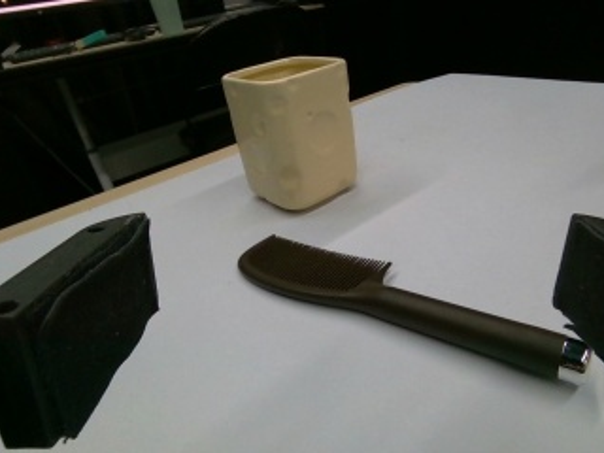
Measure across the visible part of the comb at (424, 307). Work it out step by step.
Actual size ≈ 21.1 cm
Edge pixels: (245, 251), (589, 359)
Size in the image = √((589 − 245)² + (359 − 251)²) = 361 px
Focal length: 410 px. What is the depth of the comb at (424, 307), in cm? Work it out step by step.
Depth = focal length × actual size ÷ size in the image = 410 × 21.1 ÷ 361 = 24.0 cm
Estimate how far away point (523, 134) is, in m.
0.431
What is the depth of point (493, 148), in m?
0.409
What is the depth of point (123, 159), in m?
1.656
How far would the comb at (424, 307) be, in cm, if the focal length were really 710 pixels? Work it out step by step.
Depth = focal length × actual size ÷ size in the image = 710 × 21.1 ÷ 361 = 41.5 cm
